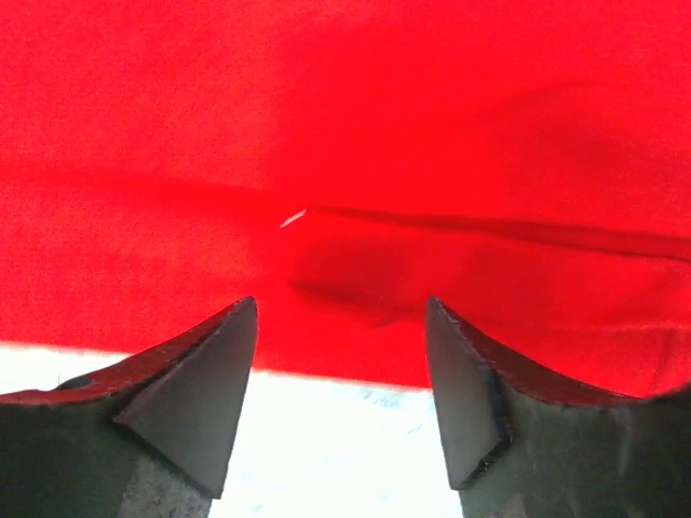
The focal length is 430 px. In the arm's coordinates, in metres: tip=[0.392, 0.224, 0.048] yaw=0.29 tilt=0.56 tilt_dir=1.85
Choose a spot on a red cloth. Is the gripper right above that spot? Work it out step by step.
Red cloth: pixel (483, 155)
Where the gripper would land: (341, 281)
Error right in the image ≈ 0.054 m
Error up in the image ≈ 0.051 m
Image right, in the arm's axes = (cos(yaw), sin(yaw)) = (cos(0.29), sin(0.29)) = (0.958, 0.286)
Image up, in the arm's axes = (-sin(yaw), cos(yaw)) = (-0.286, 0.958)
Move = error right * image right + error up * image up = 0.054 * (0.958, 0.286) + 0.051 * (-0.286, 0.958) = (0.037, 0.064) m
New position = tip + move = (0.392, 0.224) + (0.037, 0.064) = (0.429, 0.288) m
Length of the move = sqrt(0.037^2 + 0.064^2) = 0.074 m
Lined up (within 0.02 m)? 0.074 >= 0.02, so no
